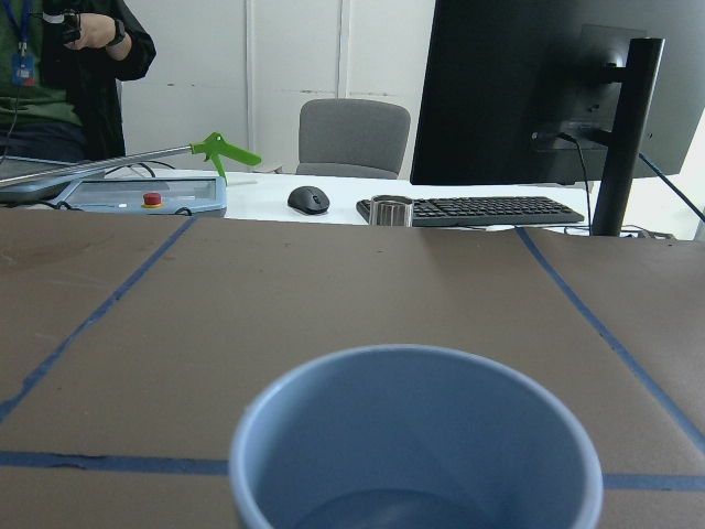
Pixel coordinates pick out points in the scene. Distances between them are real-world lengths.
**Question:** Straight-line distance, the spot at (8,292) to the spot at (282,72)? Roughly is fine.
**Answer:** Approx. 213 centimeters

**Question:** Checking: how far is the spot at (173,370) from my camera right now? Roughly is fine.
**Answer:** Approx. 33 centimeters

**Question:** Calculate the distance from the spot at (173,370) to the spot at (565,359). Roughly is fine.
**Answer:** Approx. 27 centimeters

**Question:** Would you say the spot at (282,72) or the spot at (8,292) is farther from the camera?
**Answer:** The spot at (282,72)

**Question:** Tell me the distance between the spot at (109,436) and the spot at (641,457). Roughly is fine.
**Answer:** Approx. 29 centimeters

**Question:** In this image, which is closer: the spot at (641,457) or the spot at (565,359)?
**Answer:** The spot at (641,457)

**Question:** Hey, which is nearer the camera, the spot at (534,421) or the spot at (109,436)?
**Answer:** The spot at (534,421)

